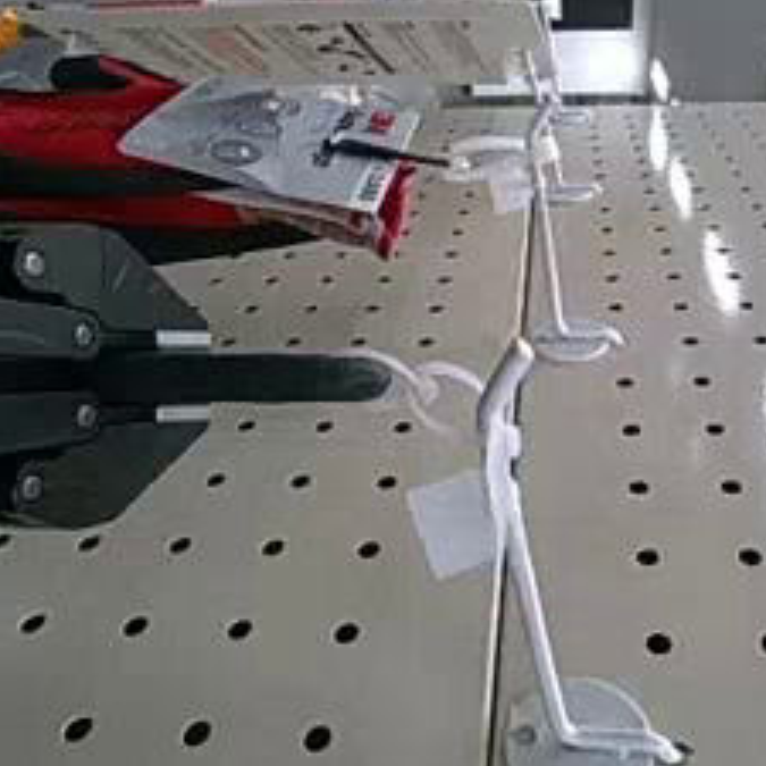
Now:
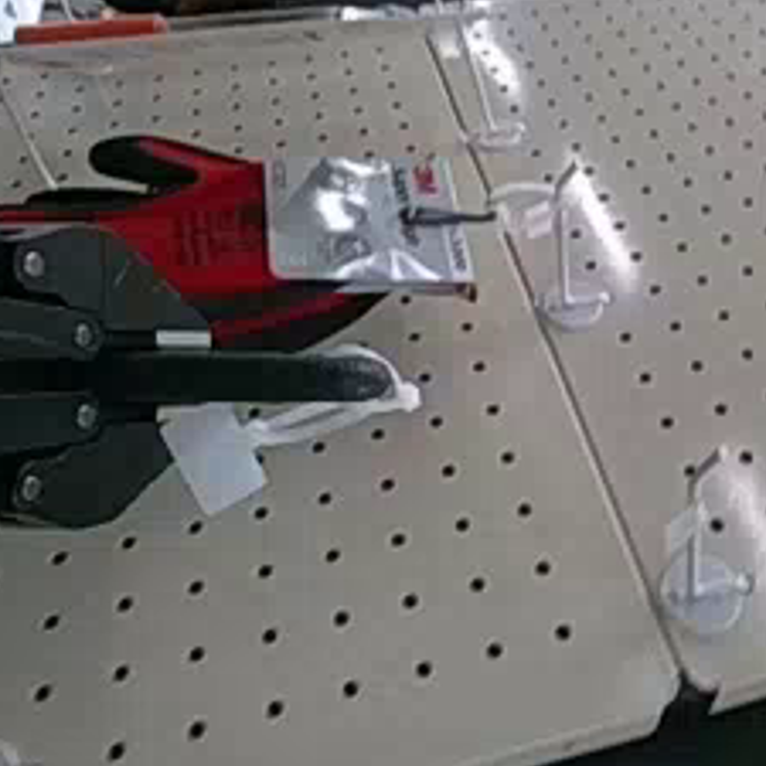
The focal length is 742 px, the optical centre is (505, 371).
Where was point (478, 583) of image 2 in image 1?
[243, 630]
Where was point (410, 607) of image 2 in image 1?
[130, 635]
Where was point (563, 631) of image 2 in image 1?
[329, 744]
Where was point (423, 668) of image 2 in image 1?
[85, 730]
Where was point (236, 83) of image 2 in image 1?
hidden
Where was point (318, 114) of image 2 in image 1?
hidden
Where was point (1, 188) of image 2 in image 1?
hidden
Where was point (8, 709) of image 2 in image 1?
out of view
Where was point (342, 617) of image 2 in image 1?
[44, 627]
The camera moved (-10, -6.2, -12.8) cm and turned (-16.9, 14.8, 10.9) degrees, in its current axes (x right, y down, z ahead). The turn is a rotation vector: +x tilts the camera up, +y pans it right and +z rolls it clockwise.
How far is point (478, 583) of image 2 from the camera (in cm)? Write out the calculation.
Same point in image 1: (243, 630)
Lens distortion: small
Corrected for the turn = (243, 630) rotated by (16.9, -14.8, -10.9) degrees = (68, 484)
Shift in x = 68 - 478 = -410 px
Pixels from centre = 68 - 505 = -437 px
Depth = (focal length * move right - pixels from centre * move ahead) / shift = (742 * (-10) - (-437) * (-12.8)) / (-410) = (-7420 - 5593.6) / (-410) = -13013.6 / (-410) = 31.7 cm
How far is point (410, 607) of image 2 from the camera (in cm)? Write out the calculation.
Same point in image 1: (130, 635)
Lens distortion: small
Corrected for the turn = (130, 635) rotated by (16.9, -14.8, -10.9) degrees = (-63, 520)
Shift in x = -63 - 410 = -473 px
Pixels from centre = -63 - 505 = -568 px
Depth = (focal length * move right - pixels from centre * move ahead) / shift = (742 * (-10) - (-568) * (-12.8)) / (-473) = (-7420 - 7270.4) / (-473) = -14690.4 / (-473) = 31.1 cm
